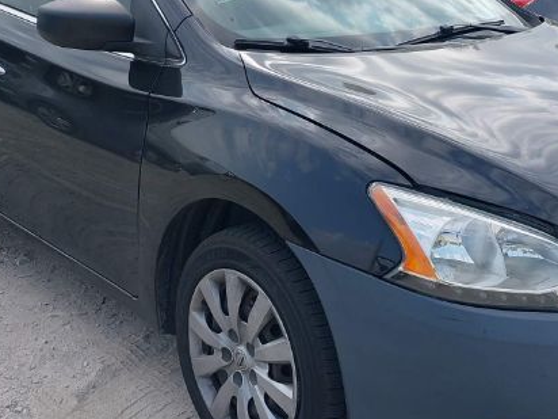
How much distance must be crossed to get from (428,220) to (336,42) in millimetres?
892

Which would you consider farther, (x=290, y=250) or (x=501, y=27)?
(x=501, y=27)

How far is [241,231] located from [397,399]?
614 mm

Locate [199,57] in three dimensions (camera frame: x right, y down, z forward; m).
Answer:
(-0.23, -0.44, 2.58)

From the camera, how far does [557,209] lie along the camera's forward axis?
2.03 m

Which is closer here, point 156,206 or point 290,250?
point 290,250

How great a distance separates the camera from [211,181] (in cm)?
242

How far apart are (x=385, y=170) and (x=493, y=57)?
89 centimetres

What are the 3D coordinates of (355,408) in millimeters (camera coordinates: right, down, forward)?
(182, 467, 2169)

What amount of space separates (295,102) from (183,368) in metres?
0.91

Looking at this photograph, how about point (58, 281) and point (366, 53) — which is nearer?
point (366, 53)

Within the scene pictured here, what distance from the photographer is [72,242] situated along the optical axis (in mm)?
3126

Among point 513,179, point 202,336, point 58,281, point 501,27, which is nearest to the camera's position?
point 513,179

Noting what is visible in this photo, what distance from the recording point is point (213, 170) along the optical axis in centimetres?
242

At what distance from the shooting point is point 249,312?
2427 mm

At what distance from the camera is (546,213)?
79.7 inches

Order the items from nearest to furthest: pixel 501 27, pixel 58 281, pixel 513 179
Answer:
pixel 513 179, pixel 501 27, pixel 58 281

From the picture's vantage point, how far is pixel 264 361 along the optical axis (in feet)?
7.86

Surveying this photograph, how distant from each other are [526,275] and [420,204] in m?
0.28

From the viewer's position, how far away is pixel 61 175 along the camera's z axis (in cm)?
307

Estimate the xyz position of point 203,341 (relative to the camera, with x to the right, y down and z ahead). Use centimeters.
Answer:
(-21, 37, 260)

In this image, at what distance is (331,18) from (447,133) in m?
0.85

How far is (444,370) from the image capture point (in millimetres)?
2005
